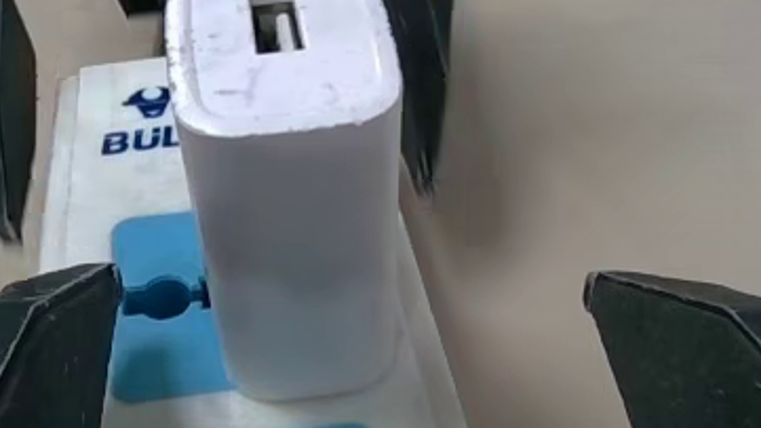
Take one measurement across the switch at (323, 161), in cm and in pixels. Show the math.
True size ≈ 2.3 cm
Edge pixels: (186, 174), (398, 154)
Apparent size = √((398 − 186)² + (174 − 154)²) = 213 px
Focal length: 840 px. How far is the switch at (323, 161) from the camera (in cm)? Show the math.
Depth = focal length × true size / apparent size = 840 × 2.3 / 213 = 9.1 cm
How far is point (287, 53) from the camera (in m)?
0.093
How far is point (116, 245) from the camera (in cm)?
13.1
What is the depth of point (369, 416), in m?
0.107
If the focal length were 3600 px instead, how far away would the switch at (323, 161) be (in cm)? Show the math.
Depth = focal length × true size / apparent size = 3600 × 2.3 / 213 = 38.9 cm
